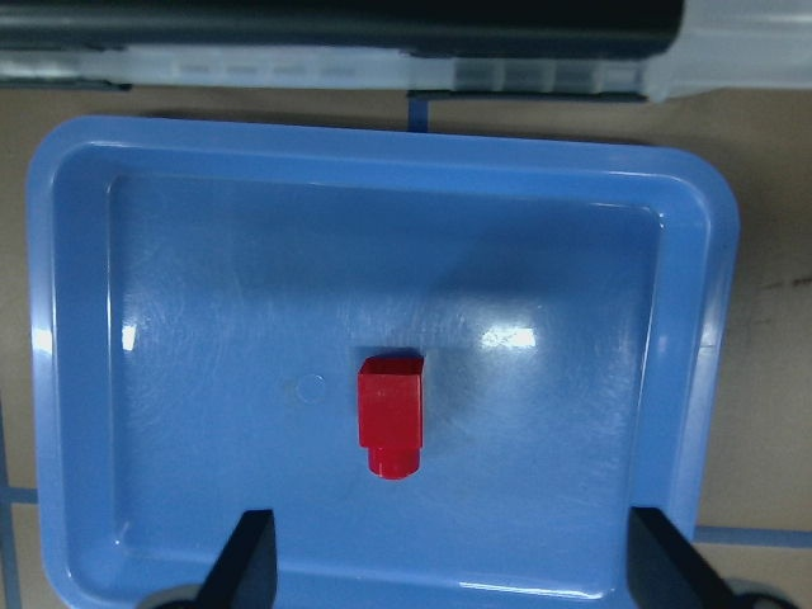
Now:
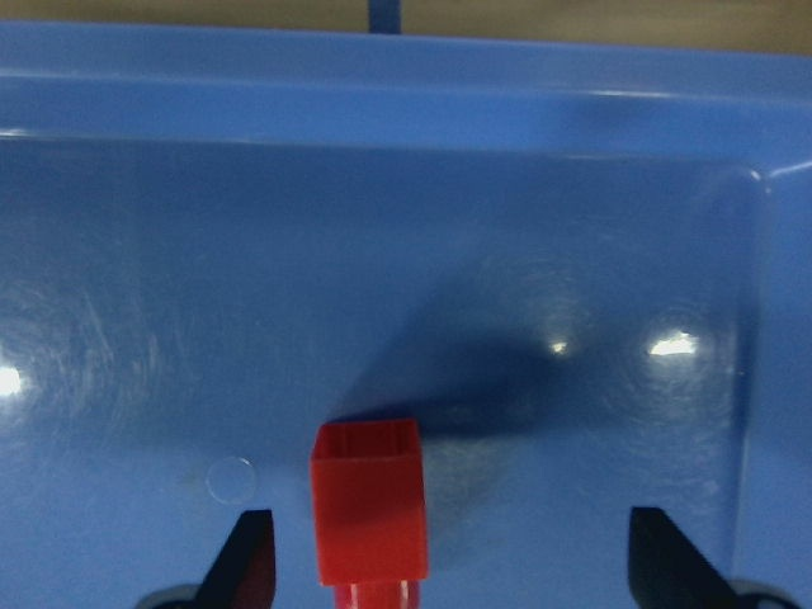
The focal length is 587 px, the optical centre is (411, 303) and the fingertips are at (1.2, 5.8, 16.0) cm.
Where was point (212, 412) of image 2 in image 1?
[301, 347]
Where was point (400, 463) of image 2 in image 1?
[411, 379]
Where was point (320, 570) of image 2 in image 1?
[360, 438]
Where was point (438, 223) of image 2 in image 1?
[445, 238]
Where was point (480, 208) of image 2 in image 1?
[473, 229]
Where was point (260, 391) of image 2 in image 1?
[331, 336]
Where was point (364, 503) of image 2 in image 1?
[387, 400]
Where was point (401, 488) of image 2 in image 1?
[410, 393]
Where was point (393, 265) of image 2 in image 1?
[416, 263]
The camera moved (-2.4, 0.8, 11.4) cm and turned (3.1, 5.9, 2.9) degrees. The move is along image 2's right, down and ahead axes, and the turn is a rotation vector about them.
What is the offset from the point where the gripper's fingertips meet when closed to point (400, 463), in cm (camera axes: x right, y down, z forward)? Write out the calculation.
Match in image 1: (411, 379)
Lens distortion: small
With the camera's turn undone = (411, 379) rotated by (-3.1, -5.9, -2.9) degrees = (355, 413)
Parallax in y = 413 - 463 = -50 px
Pixels from centre = 413 - 303 = 110 px
Depth = (focal length · move down - pixels from centre · move ahead) / parallax = (587 · 0.8 - 110 · 11.4) / (-50) = (469.6 - 1254) / (-50) = -784.4 / (-50) = 15.7 cm
Right of the camera = (x - centre x) · depth / focal length = (400 - 411) · 15.7 / 587 = -0.3 cm
Down from the camera = (y - centre y) · depth / focal length = (463 - 303) · 15.7 / 587 = 4.3 cm
From the fingertips = (right, down, depth) - fingertips = (-0.3, 4.3, 15.7) - (1.2, 5.8, 16.0) = (-1.5, -1.5, -0.3) cm
Between the fingers? maybe
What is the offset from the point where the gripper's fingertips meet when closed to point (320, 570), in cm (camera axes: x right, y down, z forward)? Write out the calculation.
Match in image 1: (360, 438)
Lens distortion: small
With the camera's turn undone = (360, 438) rotated by (-3.1, -5.9, -2.9) degrees = (305, 478)
Parallax in y = 478 - 570 = -92 px
Pixels from centre = 478 - 303 = 175 px
Depth = (focal length · move down - pixels from centre · move ahead) / parallax = (587 · 0.8 - 175 · 11.4) / (-92) = (469.6 - 1995) / (-92) = -1525.4 / (-92) = 16.6 cm
Right of the camera = (x - centre x) · depth / focal length = (320 - 411) · 16.6 / 587 = -2.6 cm
Down from the camera = (y - centre y) · depth / focal length = (570 - 303) · 16.6 / 587 = 7.6 cm
From the fingertips = (right, down, depth) - fingertips = (-2.6, 7.6, 16.6) - (1.2, 5.8, 16.0) = (-3.8, 1.8, 0.6) cm
Between the fingers? maybe
